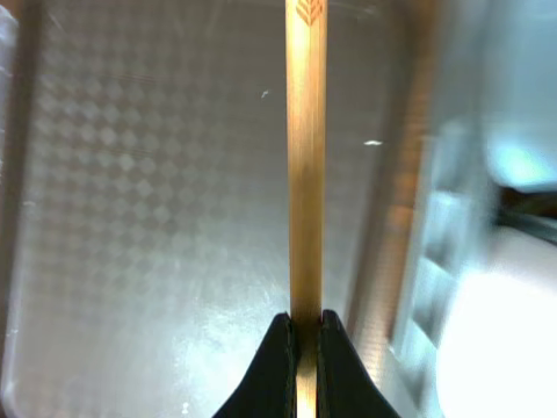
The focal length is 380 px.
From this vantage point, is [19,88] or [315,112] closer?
[315,112]

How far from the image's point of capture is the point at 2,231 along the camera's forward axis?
12.73 inches

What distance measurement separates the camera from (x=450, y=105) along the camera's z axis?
0.219 m

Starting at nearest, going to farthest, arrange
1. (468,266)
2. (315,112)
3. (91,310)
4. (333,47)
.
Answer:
(315,112) < (468,266) < (333,47) < (91,310)

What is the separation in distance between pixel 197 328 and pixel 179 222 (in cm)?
8.5

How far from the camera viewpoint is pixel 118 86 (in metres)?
0.297

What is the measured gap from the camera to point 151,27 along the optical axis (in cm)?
28.9

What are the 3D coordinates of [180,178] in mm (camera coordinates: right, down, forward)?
(-75, -24, 296)

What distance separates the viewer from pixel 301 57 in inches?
2.97

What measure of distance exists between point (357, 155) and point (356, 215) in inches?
1.74

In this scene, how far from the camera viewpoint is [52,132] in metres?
0.308

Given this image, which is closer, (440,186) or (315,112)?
(315,112)

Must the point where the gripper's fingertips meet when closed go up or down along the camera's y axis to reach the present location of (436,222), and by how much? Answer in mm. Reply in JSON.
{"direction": "up", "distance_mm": 27}

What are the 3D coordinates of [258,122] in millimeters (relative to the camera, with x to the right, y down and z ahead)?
(-15, -65, 283)

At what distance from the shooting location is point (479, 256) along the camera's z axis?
18.0 cm

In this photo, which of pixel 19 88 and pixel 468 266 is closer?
pixel 468 266

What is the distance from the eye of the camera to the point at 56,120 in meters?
0.307

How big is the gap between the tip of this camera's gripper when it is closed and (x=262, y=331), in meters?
0.210

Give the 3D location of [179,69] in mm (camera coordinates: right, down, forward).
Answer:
(-75, -106, 289)

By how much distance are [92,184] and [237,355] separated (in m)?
0.179

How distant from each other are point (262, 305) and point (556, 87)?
9.06 inches

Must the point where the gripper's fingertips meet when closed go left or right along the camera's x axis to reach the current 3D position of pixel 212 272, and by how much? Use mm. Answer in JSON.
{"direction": "left", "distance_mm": 56}

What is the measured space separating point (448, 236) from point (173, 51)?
0.772ft

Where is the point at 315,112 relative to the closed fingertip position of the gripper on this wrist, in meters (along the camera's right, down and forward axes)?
(0.003, -0.055, -0.016)

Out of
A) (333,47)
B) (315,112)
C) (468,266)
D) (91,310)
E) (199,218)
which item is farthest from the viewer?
(91,310)

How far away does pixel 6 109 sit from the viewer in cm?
31.0

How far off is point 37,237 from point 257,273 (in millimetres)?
185
